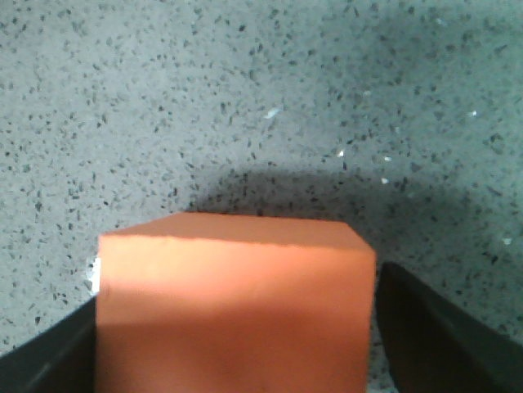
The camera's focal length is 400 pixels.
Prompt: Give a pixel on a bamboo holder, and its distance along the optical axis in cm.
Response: I'd need a view that shows the bamboo holder, and this one doesn't.

Prompt: Robot, how far are your fingertips from the orange block @ x=233, y=304?
Response: The distance from the fingertips to the orange block @ x=233, y=304 is 3.3 centimetres.

